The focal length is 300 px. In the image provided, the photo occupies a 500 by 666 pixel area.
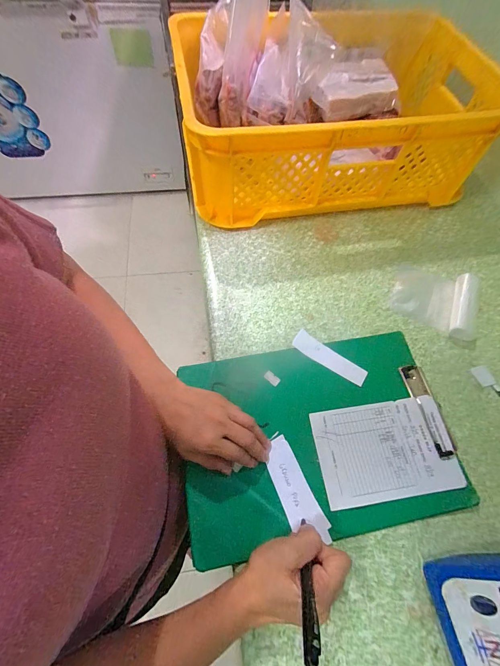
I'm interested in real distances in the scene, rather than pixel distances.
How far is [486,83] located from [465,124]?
22.3 cm

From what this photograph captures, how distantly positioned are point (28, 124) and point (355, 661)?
1.894 meters

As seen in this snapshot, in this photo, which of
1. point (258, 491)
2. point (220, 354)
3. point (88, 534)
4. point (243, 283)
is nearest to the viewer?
point (88, 534)

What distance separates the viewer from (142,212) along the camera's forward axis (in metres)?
1.601

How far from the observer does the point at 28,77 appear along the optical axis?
114.2 cm

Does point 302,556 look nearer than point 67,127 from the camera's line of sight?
Yes

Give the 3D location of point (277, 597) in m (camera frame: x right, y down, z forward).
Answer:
(0.023, 0.227, 0.253)

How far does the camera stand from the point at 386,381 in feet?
1.320

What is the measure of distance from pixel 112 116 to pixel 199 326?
3.231ft

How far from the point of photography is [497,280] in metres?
0.497

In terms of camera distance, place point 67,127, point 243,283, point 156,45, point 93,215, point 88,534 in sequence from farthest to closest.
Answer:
1. point 93,215
2. point 67,127
3. point 156,45
4. point 243,283
5. point 88,534

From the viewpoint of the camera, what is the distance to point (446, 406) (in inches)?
15.49

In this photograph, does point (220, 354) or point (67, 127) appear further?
point (67, 127)

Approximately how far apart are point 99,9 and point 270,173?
122.5 centimetres

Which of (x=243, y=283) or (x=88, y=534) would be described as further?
(x=243, y=283)

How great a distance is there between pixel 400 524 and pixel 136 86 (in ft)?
5.243

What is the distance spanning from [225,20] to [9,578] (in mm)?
710

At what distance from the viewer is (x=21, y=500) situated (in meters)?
0.146

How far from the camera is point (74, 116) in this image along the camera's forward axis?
4.165 feet

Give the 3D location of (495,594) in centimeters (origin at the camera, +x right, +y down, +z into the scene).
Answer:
(21.7, 23.1, 26.2)

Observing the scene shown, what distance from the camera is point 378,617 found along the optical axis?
297 millimetres

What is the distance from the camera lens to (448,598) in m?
0.281

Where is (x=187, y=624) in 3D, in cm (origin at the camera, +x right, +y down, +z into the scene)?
(-5.3, 24.9, 25.3)
